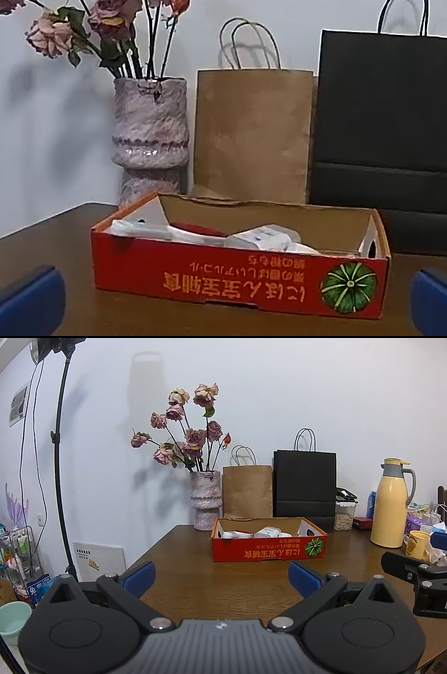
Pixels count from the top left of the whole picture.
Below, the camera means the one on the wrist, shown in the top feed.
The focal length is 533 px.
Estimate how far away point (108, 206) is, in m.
0.975
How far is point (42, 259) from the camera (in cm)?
65.9
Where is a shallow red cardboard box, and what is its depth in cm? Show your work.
Pixel: (239, 282)
Edge pixels: (89, 242), (390, 267)
Apparent size = √((390 - 89)² + (267 - 242)²) = 302 px
Physical size ≈ 32.7 cm
Distance = focal length · physical size / apparent size = 533 · 32.7 / 302 = 57.7 cm
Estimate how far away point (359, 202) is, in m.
0.782
